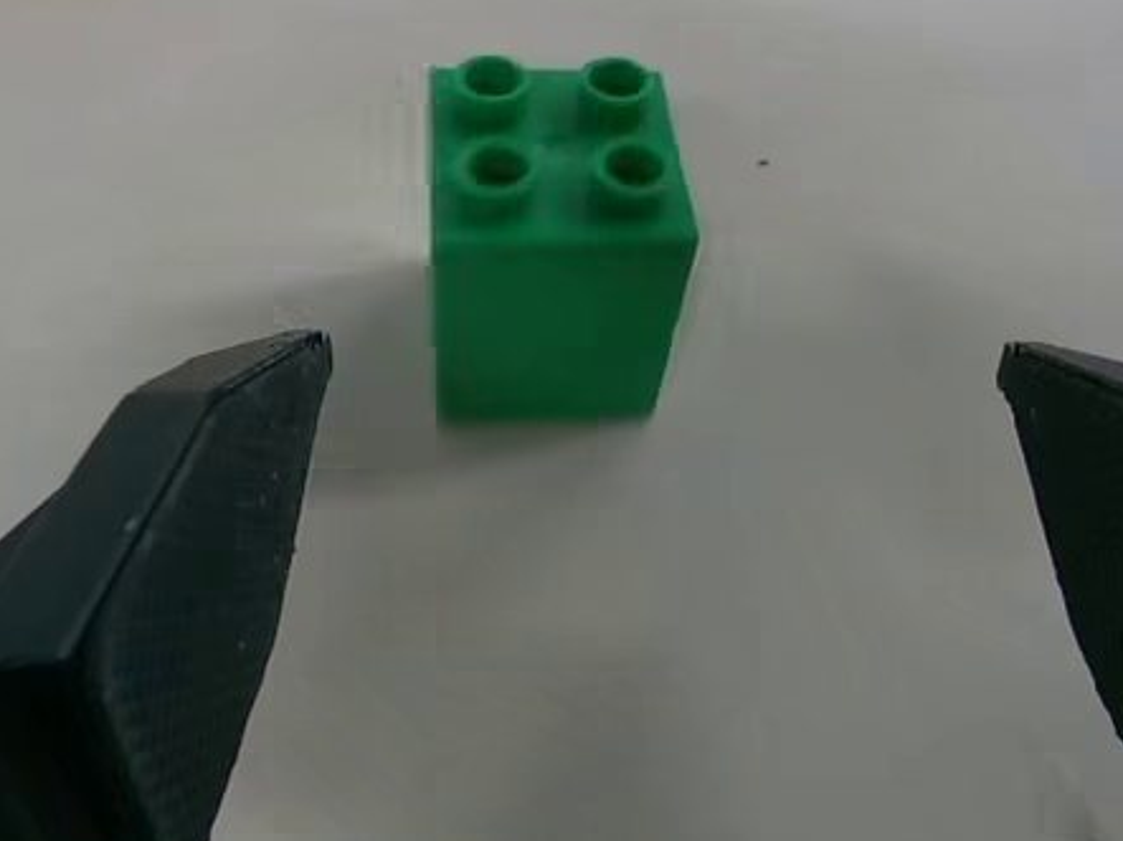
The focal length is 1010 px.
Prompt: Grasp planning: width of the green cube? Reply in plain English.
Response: Somewhere near 3.1 cm.

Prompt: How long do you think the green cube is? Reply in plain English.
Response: 4.8 cm.

